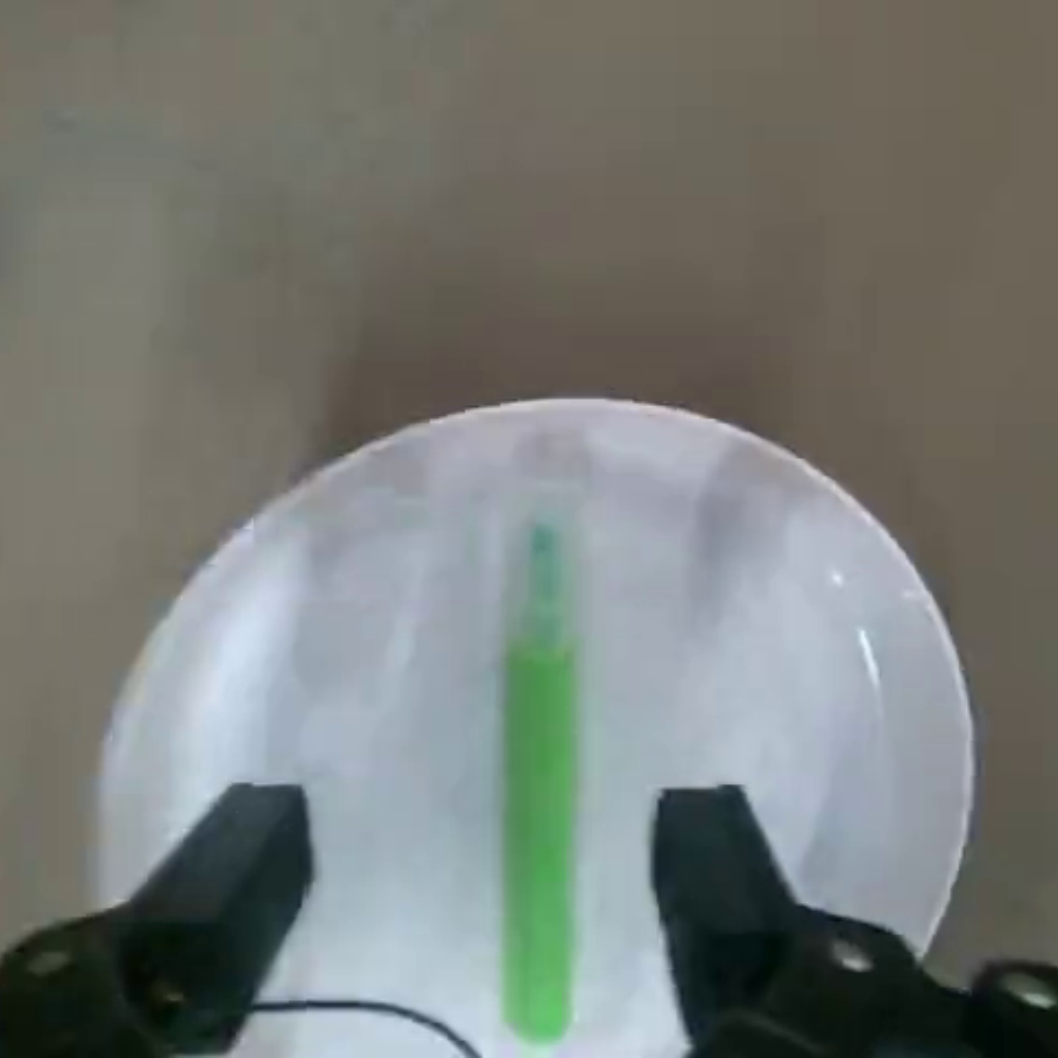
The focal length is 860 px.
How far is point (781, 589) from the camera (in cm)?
18.3
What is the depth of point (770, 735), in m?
0.191
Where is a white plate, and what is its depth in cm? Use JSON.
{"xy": [768, 649], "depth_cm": 18.7}
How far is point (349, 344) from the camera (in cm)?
16.9
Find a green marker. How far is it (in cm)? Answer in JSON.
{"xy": [543, 688], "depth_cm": 18.3}
